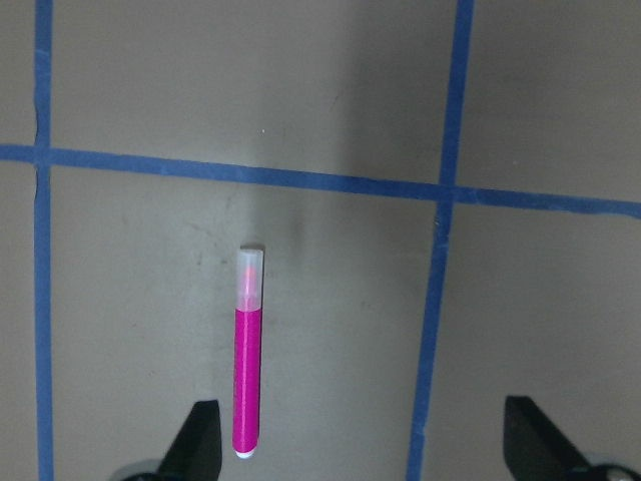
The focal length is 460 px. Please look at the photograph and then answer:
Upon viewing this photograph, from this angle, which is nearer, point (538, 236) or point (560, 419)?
point (538, 236)

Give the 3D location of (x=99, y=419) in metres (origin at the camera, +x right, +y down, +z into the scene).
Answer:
(-0.147, 0.116, 0.304)

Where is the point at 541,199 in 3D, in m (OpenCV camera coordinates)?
(0.134, -0.026, 0.285)

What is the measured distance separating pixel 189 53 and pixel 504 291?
0.238 metres

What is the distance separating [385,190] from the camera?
0.282 meters

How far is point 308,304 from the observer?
29.4 centimetres

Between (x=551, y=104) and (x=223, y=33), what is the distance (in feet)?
0.643

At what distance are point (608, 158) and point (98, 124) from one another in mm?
306

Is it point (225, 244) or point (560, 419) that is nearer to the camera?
point (225, 244)

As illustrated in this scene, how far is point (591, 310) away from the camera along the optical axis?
29.9cm

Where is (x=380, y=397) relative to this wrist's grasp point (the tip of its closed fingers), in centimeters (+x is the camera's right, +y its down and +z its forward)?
(2.5, 4.4, 14.5)

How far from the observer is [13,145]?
0.895ft

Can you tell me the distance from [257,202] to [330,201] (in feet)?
0.144

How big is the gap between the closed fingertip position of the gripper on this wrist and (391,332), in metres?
0.141

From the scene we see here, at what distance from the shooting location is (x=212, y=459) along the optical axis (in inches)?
5.35

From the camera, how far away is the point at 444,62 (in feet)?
0.887

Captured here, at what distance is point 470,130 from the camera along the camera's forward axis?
0.909 feet

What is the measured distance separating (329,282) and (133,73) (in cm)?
16.8

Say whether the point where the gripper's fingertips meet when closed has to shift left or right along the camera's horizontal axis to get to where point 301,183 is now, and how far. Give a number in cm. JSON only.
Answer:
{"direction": "left", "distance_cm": 2.5}

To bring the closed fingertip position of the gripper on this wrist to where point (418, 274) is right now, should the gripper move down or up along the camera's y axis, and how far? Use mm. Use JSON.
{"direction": "up", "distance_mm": 38}

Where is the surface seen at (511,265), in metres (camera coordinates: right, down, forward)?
(0.118, 0.014, 0.292)

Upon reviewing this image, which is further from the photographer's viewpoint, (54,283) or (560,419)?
(560,419)

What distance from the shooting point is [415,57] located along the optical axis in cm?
27.0

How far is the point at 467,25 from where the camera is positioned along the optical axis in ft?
0.876
